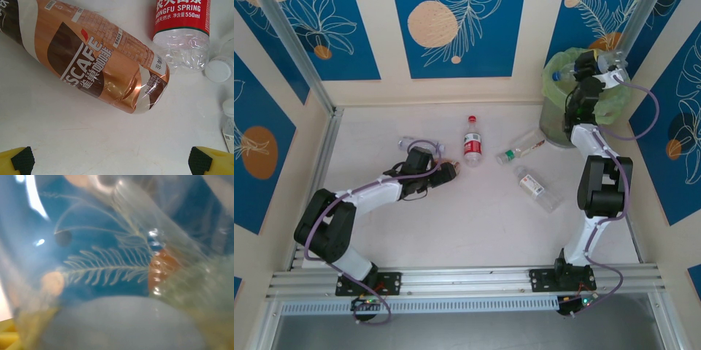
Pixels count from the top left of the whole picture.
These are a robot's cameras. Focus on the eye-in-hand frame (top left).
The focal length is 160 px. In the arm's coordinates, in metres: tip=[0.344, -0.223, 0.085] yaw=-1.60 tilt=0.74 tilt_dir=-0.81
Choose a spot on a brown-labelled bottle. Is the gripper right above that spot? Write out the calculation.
Brown-labelled bottle: at (99, 60)
Spot straight below the gripper: (71, 136)
Gap right in the image ~ -0.001 m
Gap up in the image ~ 0.059 m
Image right, in the arm's axes = (cos(yaw), sin(yaw)) = (cos(-1.60), sin(-1.60)) = (-0.029, -1.000)
Image up, in the arm's axes = (-sin(yaw), cos(yaw)) = (1.000, -0.029)
Move = gap right * image right + gap up * image up = -0.001 * (-0.029, -1.000) + 0.059 * (1.000, -0.029) = (0.059, -0.001) m
Goal = tip + move = (0.344, -0.223) + (0.059, -0.001) = (0.403, -0.224) m
Distance to move = sqrt(0.059**2 + (-0.001)**2) = 0.059 m
Lined up (within 0.02 m)? 0.059 >= 0.02, so no
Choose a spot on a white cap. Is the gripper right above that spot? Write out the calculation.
White cap: at (219, 68)
Spot straight below the gripper: (71, 136)
Gap right in the image ~ 0.220 m
Gap up in the image ~ 0.082 m
Image right, in the arm's axes = (cos(yaw), sin(yaw)) = (cos(-1.60), sin(-1.60)) = (-0.029, -1.000)
Image up, in the arm's axes = (-sin(yaw), cos(yaw)) = (1.000, -0.029)
Move = gap right * image right + gap up * image up = 0.220 * (-0.029, -1.000) + 0.082 * (1.000, -0.029) = (0.076, -0.222) m
Goal = tip + move = (0.344, -0.223) + (0.076, -0.222) = (0.420, -0.445) m
Distance to move = sqrt(0.076**2 + (-0.222)**2) = 0.235 m
Lined up (within 0.02 m)? 0.235 >= 0.02, so no
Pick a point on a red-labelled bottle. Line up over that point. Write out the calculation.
Red-labelled bottle: at (181, 28)
Spot straight below the gripper: (71, 136)
Gap right in the image ~ 0.100 m
Gap up in the image ~ 0.108 m
Image right, in the arm's axes = (cos(yaw), sin(yaw)) = (cos(-1.60), sin(-1.60)) = (-0.029, -1.000)
Image up, in the arm's axes = (-sin(yaw), cos(yaw)) = (1.000, -0.029)
Move = gap right * image right + gap up * image up = 0.100 * (-0.029, -1.000) + 0.108 * (1.000, -0.029) = (0.105, -0.103) m
Goal = tip + move = (0.344, -0.223) + (0.105, -0.103) = (0.449, -0.326) m
Distance to move = sqrt(0.105**2 + (-0.103)**2) = 0.147 m
Lined up before moving (within 0.02 m)? 0.147 >= 0.02, so no
